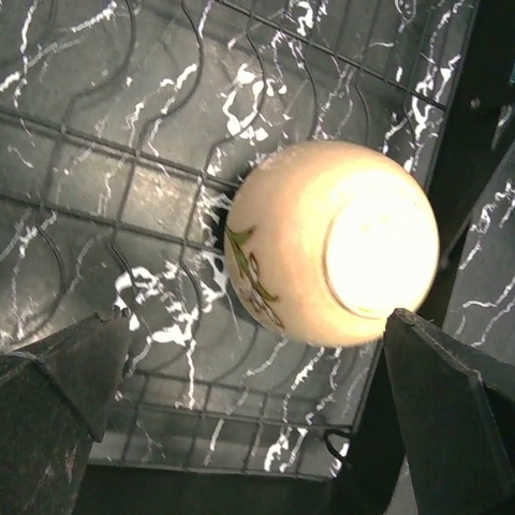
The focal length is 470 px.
I'd like to know the width of the beige bowl near 332,230. No need to be exact. About 106mm.
